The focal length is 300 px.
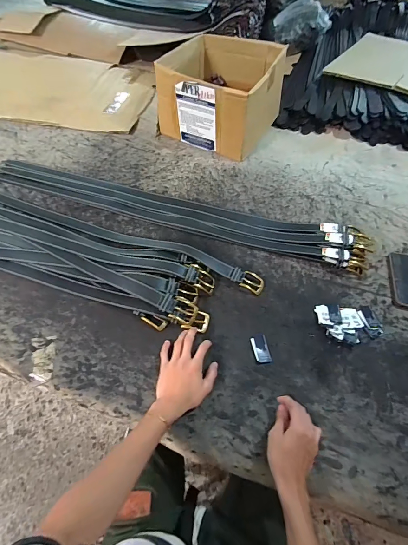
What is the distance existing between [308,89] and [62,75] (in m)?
1.103

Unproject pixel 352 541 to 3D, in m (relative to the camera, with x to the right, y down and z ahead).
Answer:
(0.524, 0.946, 1.073)

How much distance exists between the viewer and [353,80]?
1.245 metres

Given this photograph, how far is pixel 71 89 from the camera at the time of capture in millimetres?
1298

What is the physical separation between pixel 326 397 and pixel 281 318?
0.178m

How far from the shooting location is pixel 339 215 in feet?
2.925

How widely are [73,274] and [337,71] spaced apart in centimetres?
133.0

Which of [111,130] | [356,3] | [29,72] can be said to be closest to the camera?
[111,130]

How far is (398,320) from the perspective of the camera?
0.694 m

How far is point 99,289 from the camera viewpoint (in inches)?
27.41

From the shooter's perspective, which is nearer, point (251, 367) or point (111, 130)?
point (251, 367)

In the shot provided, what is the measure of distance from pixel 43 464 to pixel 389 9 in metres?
2.594

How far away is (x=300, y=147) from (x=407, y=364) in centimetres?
79.4

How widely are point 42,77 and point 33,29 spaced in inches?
15.05

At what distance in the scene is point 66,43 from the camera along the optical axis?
1.502 metres

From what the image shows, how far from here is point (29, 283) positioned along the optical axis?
0.706m

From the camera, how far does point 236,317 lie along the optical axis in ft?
2.243

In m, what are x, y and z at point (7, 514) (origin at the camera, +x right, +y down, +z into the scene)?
(-0.672, 0.826, 1.047)

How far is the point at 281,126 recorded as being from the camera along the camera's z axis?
3.844 ft

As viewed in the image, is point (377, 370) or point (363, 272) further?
point (363, 272)

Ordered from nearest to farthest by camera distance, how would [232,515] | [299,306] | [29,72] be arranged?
[232,515], [299,306], [29,72]

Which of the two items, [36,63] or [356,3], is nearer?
[36,63]

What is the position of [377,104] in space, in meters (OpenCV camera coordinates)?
(0.636, -0.615, 1.091)
